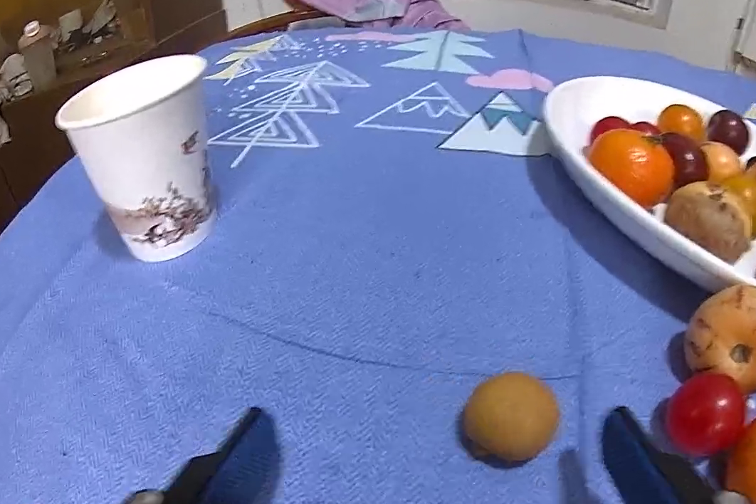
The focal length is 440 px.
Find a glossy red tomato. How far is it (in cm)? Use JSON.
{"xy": [705, 412], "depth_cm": 12.0}
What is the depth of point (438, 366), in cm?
15.6
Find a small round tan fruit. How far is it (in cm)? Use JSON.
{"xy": [509, 416], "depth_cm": 11.9}
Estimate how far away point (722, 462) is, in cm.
13.0
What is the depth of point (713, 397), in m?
0.121
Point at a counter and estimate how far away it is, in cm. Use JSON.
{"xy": [372, 268], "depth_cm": 18.8}
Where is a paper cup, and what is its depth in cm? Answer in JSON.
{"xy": [148, 158], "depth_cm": 14.4}
